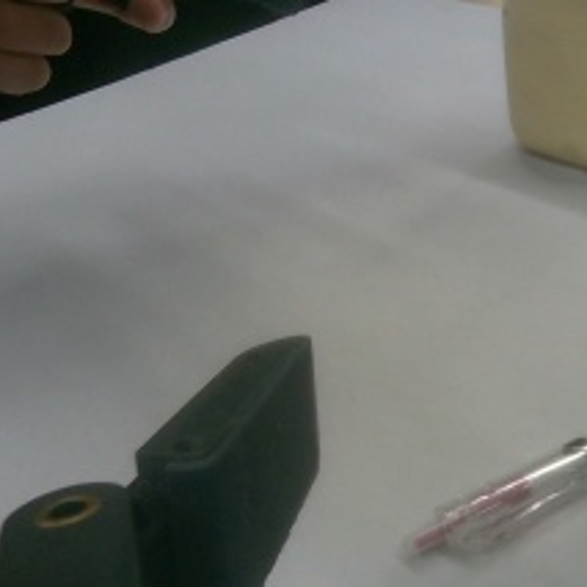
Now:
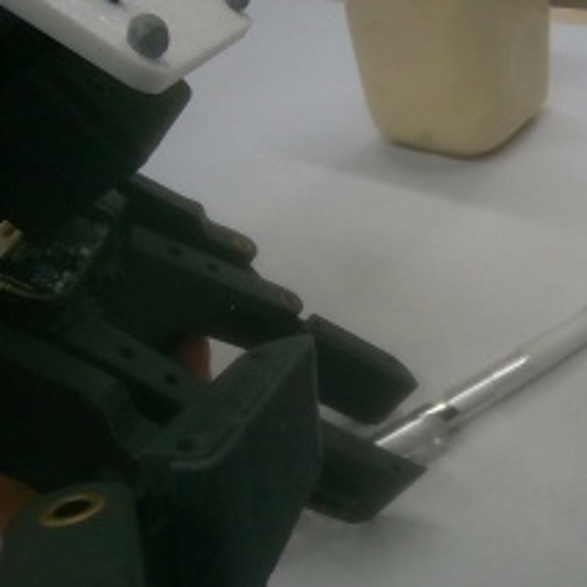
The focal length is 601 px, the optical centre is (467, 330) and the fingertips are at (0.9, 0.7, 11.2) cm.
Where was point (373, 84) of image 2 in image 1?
[519, 91]
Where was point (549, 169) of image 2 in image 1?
out of view
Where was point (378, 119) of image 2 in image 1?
[519, 127]
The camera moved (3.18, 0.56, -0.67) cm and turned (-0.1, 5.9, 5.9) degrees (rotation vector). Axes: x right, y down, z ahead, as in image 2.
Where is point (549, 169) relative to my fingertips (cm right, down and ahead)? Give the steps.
Same point in image 1: out of view, so can't triangulate
Estimated depth ≈ 30.2 cm
Right of the camera = (x − centre x) × depth ÷ focal length = (549 − 467) × 30.2 ÷ 601 = 4.1 cm
Down from the camera = (y − centre y) × depth ÷ focal length = (169 − 330) × 30.2 ÷ 601 = -8.1 cm
Offset = (right, down, depth) − fingertips = (4.1, -8.1, 30.2) − (0.9, 0.7, 11.2) = (3.2, -8.8, 19.0) cm
Between the fingers? no
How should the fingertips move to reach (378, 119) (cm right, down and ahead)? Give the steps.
Same point in image 1: (519, 127)
Lens distortion: small
With the camera's turn undone = (519, 127) rotated by (0.1, -5.9, -5.9) degrees = (436, 125)
Disparity in x = 436 − 378 = 58 px
Pixels from centre = 436 − 467 = -31 px
Depth = (focal length × move right − pixels from centre × move ahead) ÷ disparity = (601 × 3.18 − (-31) × (-0.67)) ÷ 58 = (1911.18 − 20.77) ÷ 58 = 1890.41 ÷ 58 = 32.6 cm
Right of the camera = (x − centre x) × depth ÷ focal length = (378 − 467) × 32.6 ÷ 601 = -4.8 cm
Down from the camera = (y − centre y) × depth ÷ focal length = (119 − 330) × 32.6 ÷ 601 = -11.4 cm
Offset = (right, down, depth) − fingertips = (-4.8, -11.4, 32.6) − (0.9, 0.7, 11.2) = (-5.7, -12.1, 21.4) cm
Between the fingers? no
